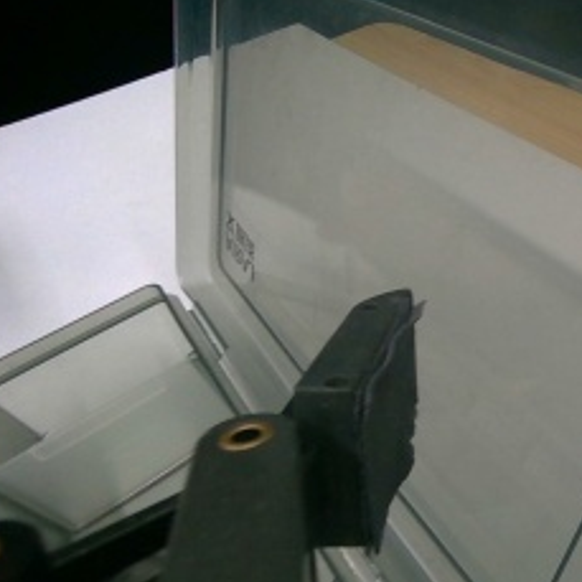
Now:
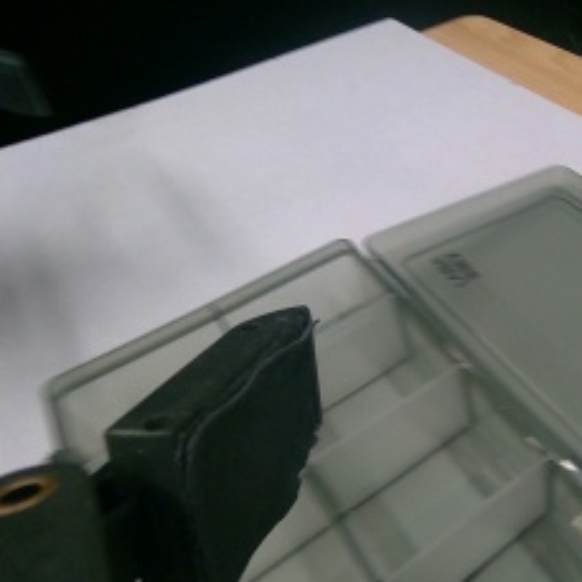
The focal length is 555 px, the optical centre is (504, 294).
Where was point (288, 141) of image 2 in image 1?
[158, 164]
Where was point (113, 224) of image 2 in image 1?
out of view
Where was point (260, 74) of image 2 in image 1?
[143, 91]
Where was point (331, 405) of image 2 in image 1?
[135, 497]
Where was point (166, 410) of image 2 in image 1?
on the gripper
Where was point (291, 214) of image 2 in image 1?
[142, 251]
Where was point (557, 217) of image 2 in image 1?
hidden
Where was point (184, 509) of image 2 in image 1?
on the gripper
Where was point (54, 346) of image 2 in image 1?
out of view
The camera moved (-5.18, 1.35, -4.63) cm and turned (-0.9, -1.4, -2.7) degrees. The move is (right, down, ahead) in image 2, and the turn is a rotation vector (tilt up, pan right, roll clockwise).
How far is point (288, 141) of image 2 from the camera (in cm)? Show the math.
In image 1: (158, 164)
Lens distortion: small
Corrected for the turn = (158, 164) rotated by (0.9, 1.4, 2.7) degrees = (182, 141)
Disparity in x = 182 - 288 = -106 px
Pixels from centre = 182 - 504 = -322 px
Depth = (focal length * move right - pixels from centre * move ahead) / disparity = (555 * (-5.18) - (-322) * (-4.63)) / (-106) = (-2874.9 - 1490.86) / (-106) = -4365.76 / (-106) = 41.2 cm
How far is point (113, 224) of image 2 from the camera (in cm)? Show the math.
In image 1: out of view, so can't triangulate
Depth by eye: about 34.8 cm
